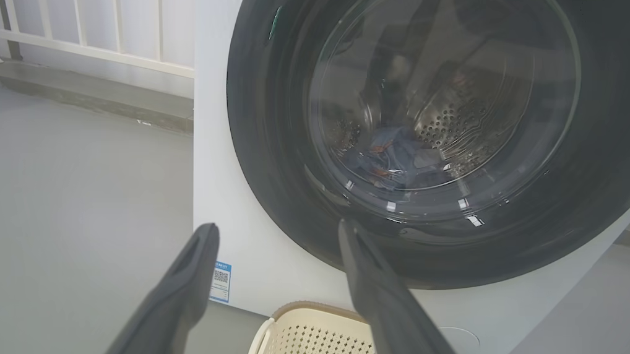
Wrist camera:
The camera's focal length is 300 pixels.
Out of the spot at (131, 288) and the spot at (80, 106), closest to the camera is the spot at (131, 288).
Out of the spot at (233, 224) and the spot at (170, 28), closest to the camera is the spot at (233, 224).
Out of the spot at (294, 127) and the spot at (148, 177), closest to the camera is the spot at (294, 127).
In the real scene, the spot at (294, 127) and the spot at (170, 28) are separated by thirty-five inches, point to point.
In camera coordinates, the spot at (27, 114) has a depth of thirty-seven inches.
